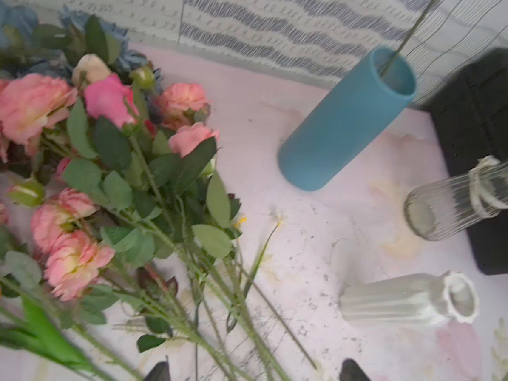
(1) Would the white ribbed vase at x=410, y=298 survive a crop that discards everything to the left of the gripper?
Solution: Yes.
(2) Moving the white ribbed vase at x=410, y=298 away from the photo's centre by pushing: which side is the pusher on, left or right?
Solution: Left.
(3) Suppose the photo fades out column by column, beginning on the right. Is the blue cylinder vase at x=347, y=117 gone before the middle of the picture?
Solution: Yes.
